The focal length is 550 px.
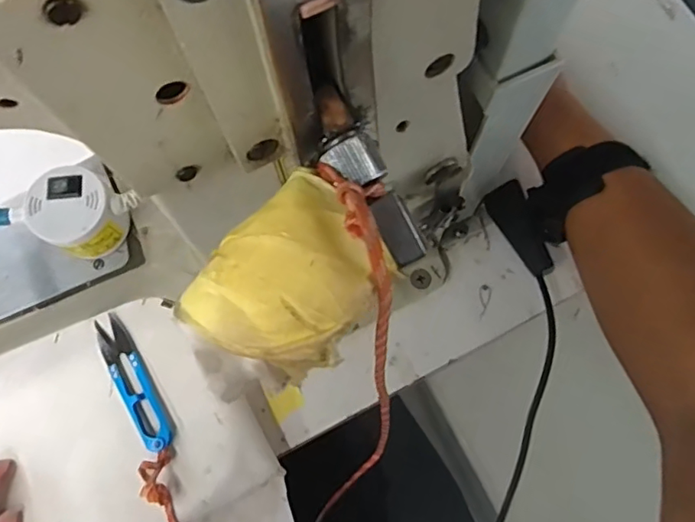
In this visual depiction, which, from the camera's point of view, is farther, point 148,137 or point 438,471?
point 438,471

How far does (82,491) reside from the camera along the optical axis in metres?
0.380

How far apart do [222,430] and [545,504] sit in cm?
38.0

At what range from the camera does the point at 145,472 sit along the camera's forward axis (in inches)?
14.48

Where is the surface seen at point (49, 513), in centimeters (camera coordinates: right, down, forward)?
(-20.1, 17.1, 37.7)

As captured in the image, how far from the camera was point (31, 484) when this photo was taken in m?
0.382

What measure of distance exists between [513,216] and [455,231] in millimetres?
45

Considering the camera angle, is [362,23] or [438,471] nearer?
[362,23]

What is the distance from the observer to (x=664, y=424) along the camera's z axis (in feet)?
0.989

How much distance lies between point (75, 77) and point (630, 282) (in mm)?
311

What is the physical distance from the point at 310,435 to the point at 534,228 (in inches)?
8.64

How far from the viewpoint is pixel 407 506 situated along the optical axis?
564 mm

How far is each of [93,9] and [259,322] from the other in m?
0.075

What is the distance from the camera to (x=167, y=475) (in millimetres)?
374

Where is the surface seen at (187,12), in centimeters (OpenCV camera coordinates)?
(-3.0, -4.7, 10.5)

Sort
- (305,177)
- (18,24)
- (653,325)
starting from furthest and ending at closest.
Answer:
1. (653,325)
2. (305,177)
3. (18,24)

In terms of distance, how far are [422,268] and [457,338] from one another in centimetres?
5.8

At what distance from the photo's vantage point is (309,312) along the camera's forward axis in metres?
0.139

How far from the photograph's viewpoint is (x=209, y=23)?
0.361 ft

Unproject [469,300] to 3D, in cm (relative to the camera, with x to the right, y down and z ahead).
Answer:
(9.3, 3.0, 41.8)

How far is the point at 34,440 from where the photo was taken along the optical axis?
38.8cm

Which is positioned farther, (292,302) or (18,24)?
(292,302)

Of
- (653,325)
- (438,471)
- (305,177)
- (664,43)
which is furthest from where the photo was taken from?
(438,471)
